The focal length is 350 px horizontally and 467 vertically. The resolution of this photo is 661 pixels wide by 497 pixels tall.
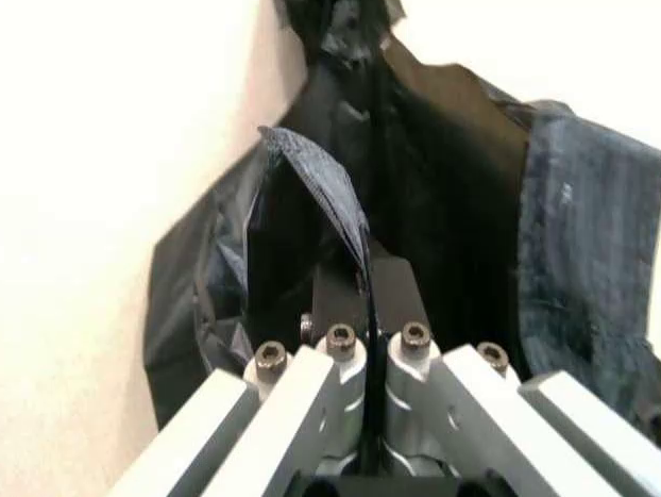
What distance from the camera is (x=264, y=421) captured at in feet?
0.226

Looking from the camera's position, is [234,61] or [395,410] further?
[234,61]

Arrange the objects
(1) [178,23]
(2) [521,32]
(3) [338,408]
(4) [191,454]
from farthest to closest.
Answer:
(2) [521,32], (1) [178,23], (3) [338,408], (4) [191,454]

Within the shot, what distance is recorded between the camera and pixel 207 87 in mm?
209

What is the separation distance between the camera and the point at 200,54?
0.204 metres

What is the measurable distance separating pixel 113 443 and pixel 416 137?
25.2 centimetres

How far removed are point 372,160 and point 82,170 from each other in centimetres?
16.7

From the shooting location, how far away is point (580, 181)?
0.504ft

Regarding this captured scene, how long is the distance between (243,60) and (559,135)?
0.575 ft

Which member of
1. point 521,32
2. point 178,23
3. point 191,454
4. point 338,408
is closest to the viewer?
point 191,454

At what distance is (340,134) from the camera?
19.8 centimetres

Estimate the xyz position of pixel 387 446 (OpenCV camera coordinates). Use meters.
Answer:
(0.016, 0.043, 0.100)

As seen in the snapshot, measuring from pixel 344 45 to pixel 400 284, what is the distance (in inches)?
4.92

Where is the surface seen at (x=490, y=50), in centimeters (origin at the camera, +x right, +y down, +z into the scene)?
(13.3, -12.3, 28.6)

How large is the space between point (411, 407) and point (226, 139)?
0.177m

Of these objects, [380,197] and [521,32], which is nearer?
[380,197]

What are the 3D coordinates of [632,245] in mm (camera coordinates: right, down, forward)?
(131, -1, 150)

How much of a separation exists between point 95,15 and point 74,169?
0.064 m

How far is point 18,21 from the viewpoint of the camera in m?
0.169

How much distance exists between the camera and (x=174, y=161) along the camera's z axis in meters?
0.211

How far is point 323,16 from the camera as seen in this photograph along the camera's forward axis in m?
0.198

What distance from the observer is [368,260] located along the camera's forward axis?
119 mm

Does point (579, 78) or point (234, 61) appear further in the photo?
point (579, 78)
